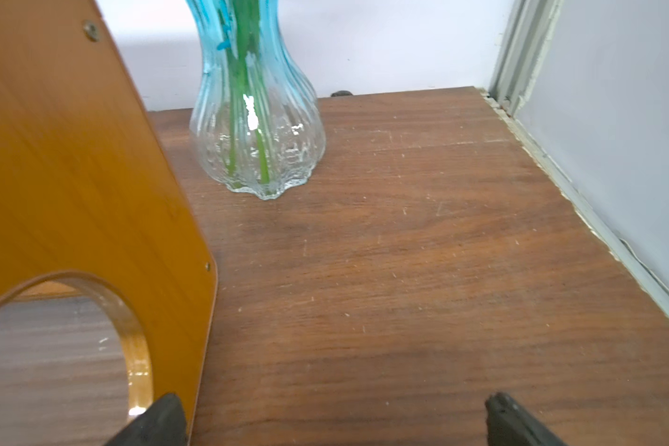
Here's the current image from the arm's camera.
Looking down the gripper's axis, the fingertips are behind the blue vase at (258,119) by 18.9 centimeters.
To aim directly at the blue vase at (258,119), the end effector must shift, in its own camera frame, up.
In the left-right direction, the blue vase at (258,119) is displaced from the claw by 5.7 centimeters to the left.
